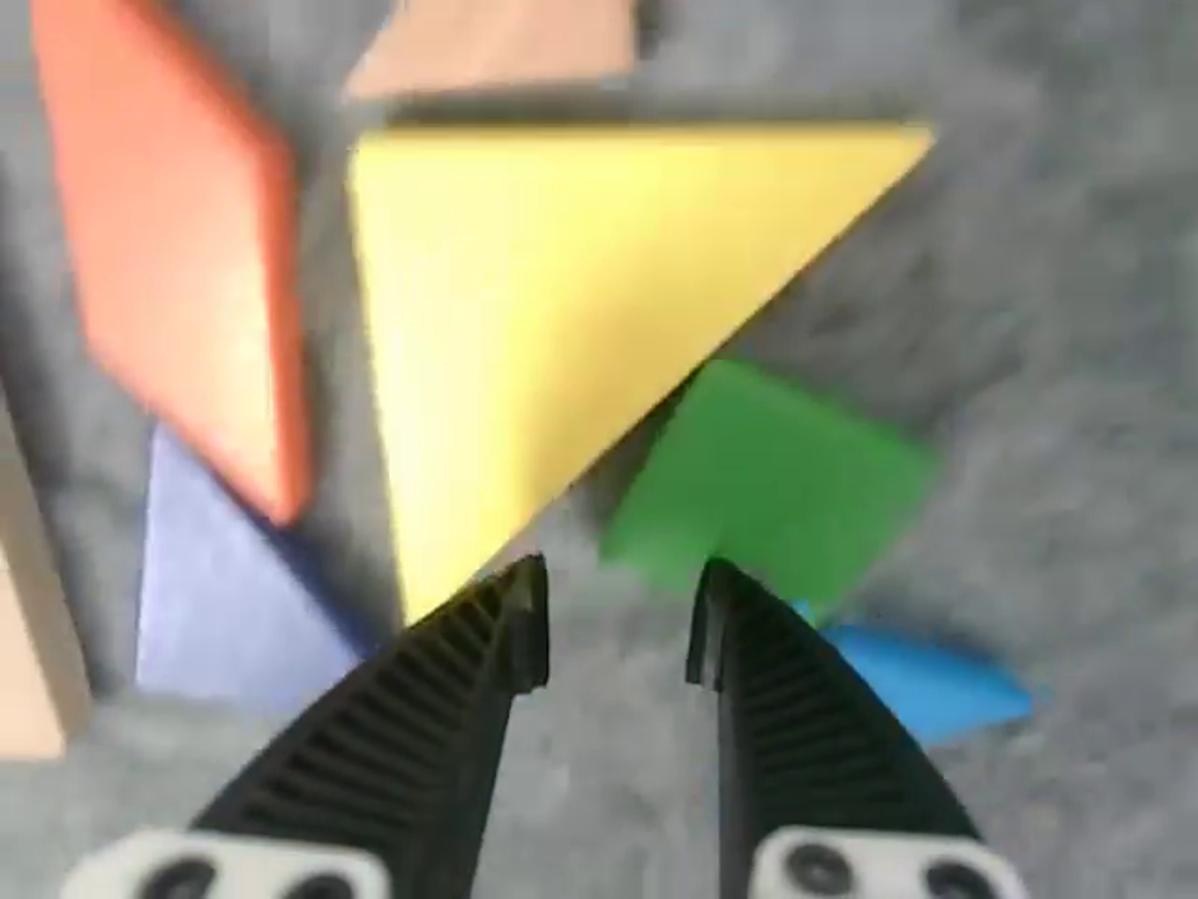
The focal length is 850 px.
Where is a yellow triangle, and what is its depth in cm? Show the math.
Location: (560, 309)
Edge pixels: (412, 99), (676, 384)
Span in pixels = sqrt((676 - 412)^2 + (384 - 99)^2) = 388 px
Actual span ≈ 4.7 cm
Distance from the camera = focal length * actual span / span in pixels = 850 * 4.7 / 388 = 10.3 cm
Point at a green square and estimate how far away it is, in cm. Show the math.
Location: (768, 476)
Edge pixels: (650, 449), (878, 554)
Span in pixels = sqrt((878 - 650)^2 + (554 - 449)^2) = 251 px
Actual span ≈ 3.4 cm
Distance from the camera = focal length * actual span / span in pixels = 850 * 3.4 / 251 = 11.5 cm
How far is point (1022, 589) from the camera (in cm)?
12.7
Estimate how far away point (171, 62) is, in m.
0.09
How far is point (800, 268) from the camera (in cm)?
9.9
